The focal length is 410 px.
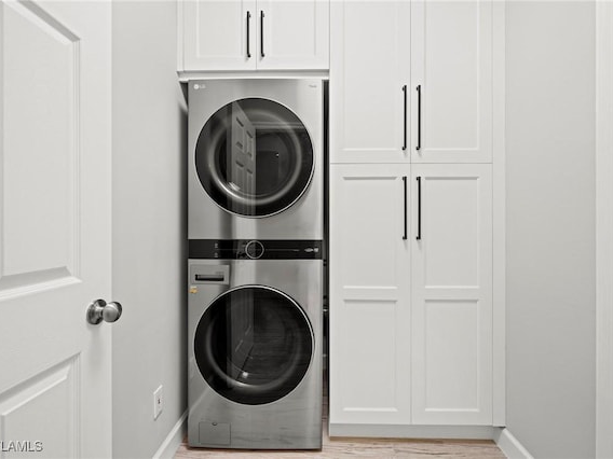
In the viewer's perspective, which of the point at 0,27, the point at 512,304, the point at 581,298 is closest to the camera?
the point at 0,27

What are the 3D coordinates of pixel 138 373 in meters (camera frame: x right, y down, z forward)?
(-0.61, 0.53, 1.51)

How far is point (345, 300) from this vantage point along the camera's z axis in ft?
6.32

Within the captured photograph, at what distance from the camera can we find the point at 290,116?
1883mm

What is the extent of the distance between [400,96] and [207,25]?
3.20 feet

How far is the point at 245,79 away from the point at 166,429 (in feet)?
5.28

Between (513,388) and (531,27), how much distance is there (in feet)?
5.10

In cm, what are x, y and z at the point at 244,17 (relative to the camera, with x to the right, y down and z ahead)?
(-29, -100, 194)

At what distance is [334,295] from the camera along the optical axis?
6.33 feet

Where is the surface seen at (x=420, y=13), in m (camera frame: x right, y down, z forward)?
(0.54, -1.02, 1.92)

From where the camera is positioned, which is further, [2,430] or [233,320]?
[233,320]

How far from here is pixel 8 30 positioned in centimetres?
74

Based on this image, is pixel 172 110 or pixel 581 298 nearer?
pixel 581 298

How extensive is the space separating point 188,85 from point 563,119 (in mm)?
1589

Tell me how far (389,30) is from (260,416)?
1897 millimetres

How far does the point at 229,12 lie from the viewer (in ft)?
6.38

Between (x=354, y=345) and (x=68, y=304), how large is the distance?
1.31 m

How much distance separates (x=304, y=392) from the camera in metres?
1.88

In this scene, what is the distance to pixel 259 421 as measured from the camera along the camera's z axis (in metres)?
1.89

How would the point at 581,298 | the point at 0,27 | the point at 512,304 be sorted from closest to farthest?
the point at 0,27 < the point at 581,298 < the point at 512,304

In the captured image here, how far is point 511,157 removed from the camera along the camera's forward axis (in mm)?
1845

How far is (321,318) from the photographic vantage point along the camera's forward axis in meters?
1.87
